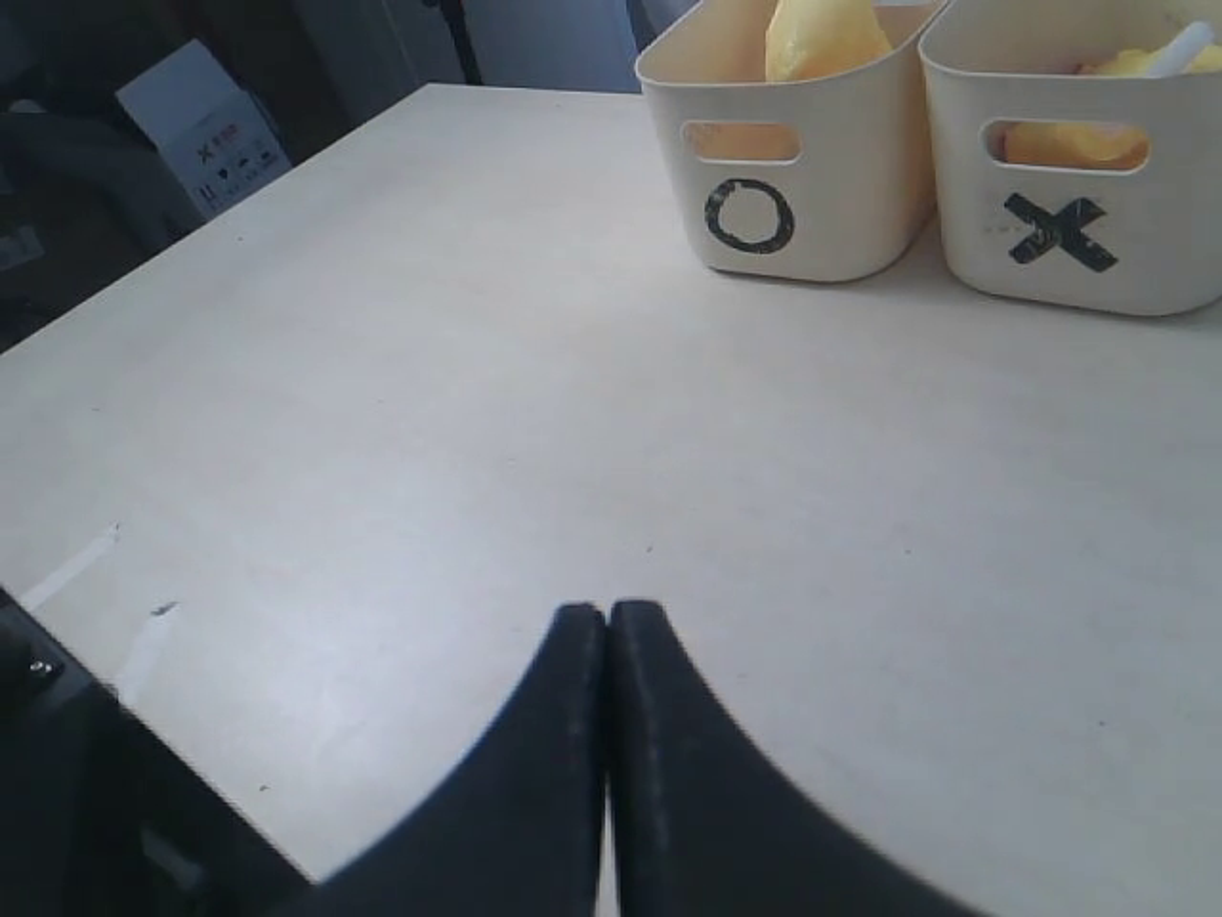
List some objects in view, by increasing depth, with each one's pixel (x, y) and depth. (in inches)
white cylindrical object: [1182, 50]; 16.2 in
beige plastic bin: [1144, 241]; 18.8 in
yellow object: [1037, 144]; 20.1 in
beige plastic bin: [829, 178]; 21.8 in
gray cardboard box: [212, 136]; 65.7 in

